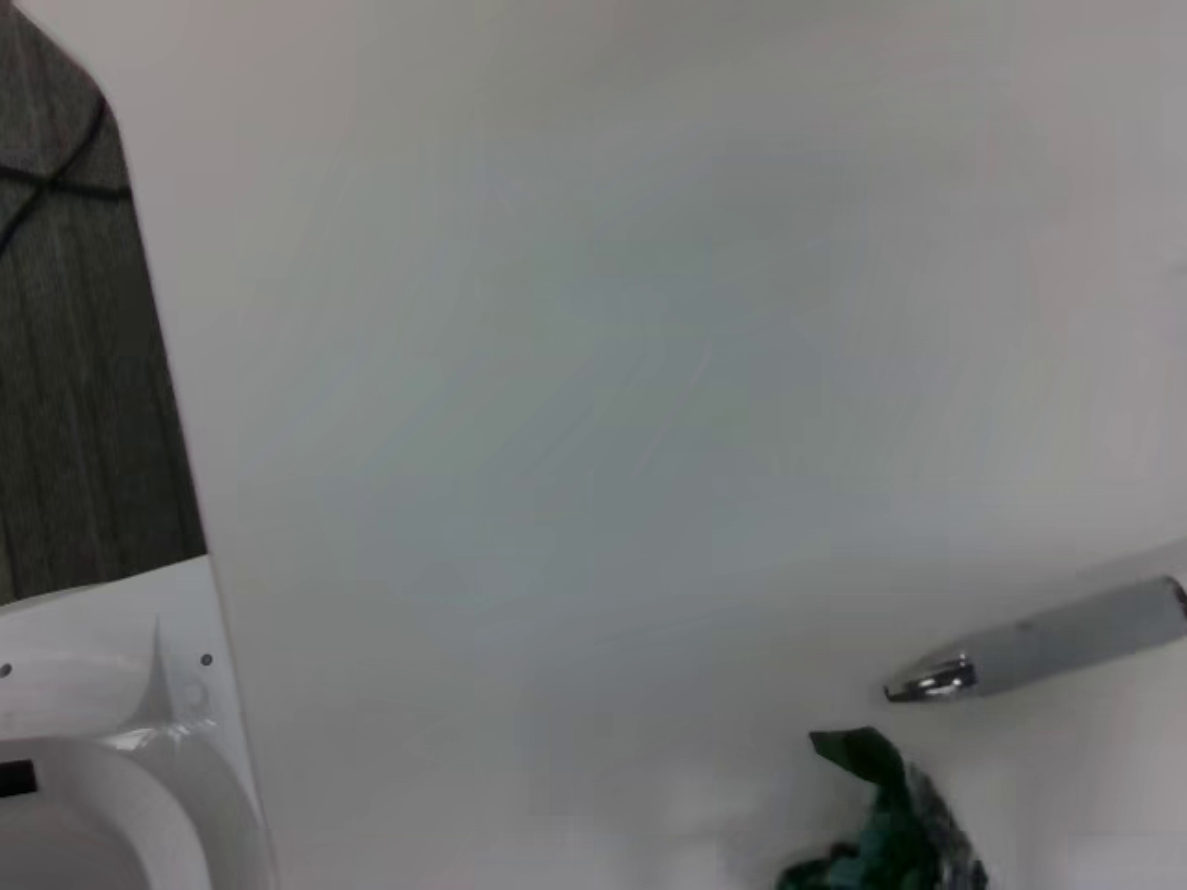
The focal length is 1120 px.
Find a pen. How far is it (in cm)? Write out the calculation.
Position in the image: (1041, 642)
Opposite edges: (1026, 618), (1044, 677)
Size in pixels = √((1044 - 1026)² + (677 - 618)²) = 62 px
Real size ≈ 1.1 cm
Depth = focal length × real size / size in pixels = 1120 × 1.1 / 62 = 19.9 cm
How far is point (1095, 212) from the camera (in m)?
0.225
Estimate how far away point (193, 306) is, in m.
0.240
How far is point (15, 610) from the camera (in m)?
0.734
